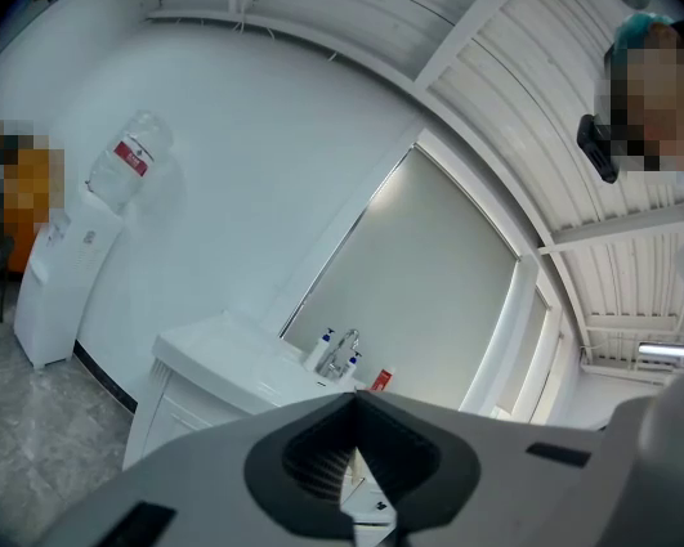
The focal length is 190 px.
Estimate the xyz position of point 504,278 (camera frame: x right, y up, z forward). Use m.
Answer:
(1.615, -0.016, 1.586)

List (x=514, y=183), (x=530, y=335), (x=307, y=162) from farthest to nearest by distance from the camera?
(x=530, y=335), (x=514, y=183), (x=307, y=162)

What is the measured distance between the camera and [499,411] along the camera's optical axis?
4.918ft

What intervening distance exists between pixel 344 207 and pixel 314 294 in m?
0.48

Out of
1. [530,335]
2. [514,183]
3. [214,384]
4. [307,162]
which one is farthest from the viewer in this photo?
[530,335]

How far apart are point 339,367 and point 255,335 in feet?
1.31

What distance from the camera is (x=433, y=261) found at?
4.284 feet

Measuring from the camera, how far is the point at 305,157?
96.8cm

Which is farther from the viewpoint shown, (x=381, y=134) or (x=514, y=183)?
(x=514, y=183)

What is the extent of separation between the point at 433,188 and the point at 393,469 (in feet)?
5.56

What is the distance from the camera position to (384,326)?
3.736 ft

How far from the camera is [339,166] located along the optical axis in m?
1.01

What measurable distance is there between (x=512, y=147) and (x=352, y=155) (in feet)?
4.68

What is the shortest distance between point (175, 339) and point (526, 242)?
2.58 m

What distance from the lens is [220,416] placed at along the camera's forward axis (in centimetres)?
32.9

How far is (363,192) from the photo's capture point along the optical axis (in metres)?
1.04

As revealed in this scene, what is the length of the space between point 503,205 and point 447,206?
635 millimetres

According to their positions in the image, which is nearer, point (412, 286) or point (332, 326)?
point (332, 326)

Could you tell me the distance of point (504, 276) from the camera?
5.214ft

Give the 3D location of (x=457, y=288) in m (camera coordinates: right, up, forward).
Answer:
(0.896, -0.106, 1.355)

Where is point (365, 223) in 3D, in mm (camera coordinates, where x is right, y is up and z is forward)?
(141, 314, 1191)

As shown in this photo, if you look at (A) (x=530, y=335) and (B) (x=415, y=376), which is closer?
(B) (x=415, y=376)

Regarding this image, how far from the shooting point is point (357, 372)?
105.0 cm
